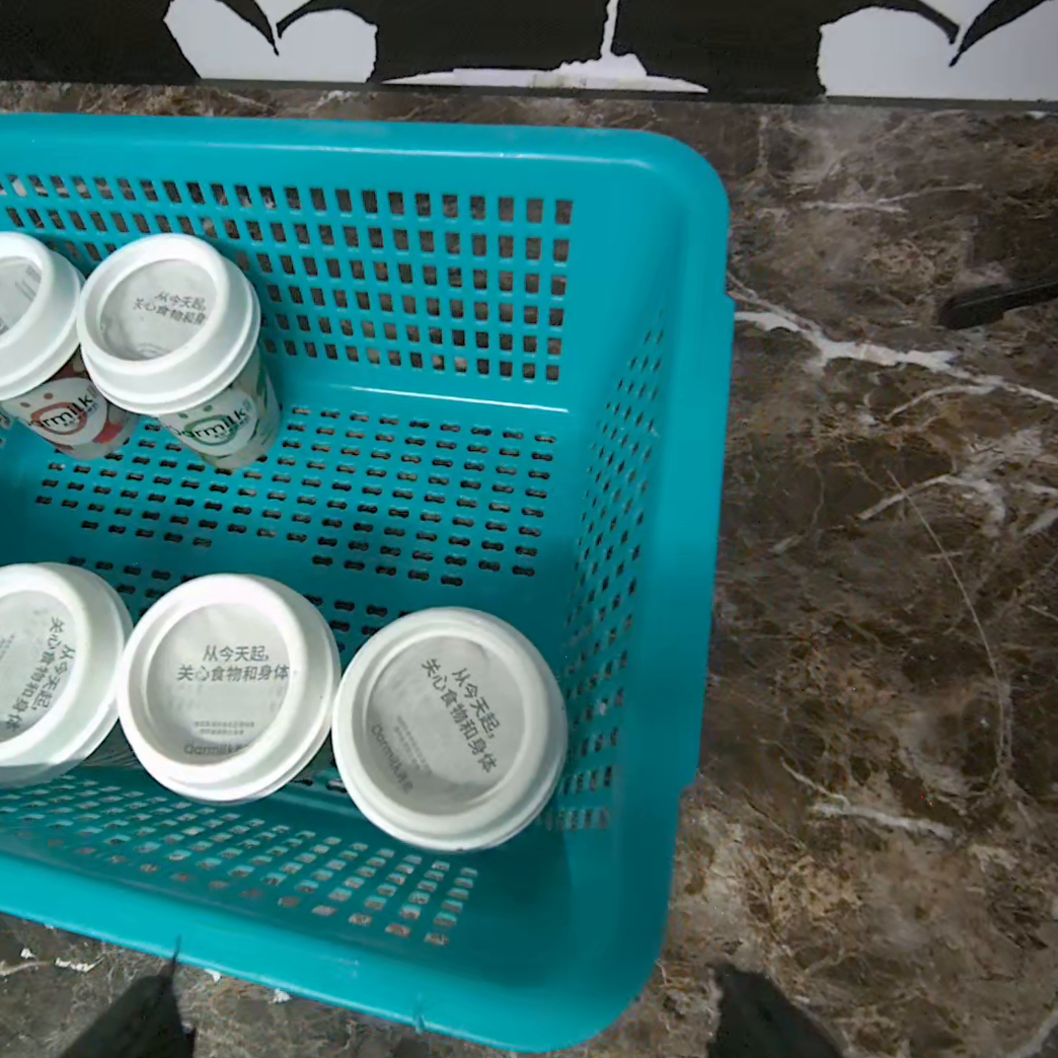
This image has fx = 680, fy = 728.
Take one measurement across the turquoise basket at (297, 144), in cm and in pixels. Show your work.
Physical size ≈ 26.3 cm
Edges: (73, 931), (290, 121)
Apparent size = √((290 - 73)² + (931 - 121)²) = 839 px
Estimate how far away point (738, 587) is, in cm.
29.0
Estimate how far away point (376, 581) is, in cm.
30.8
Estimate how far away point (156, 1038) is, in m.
0.084
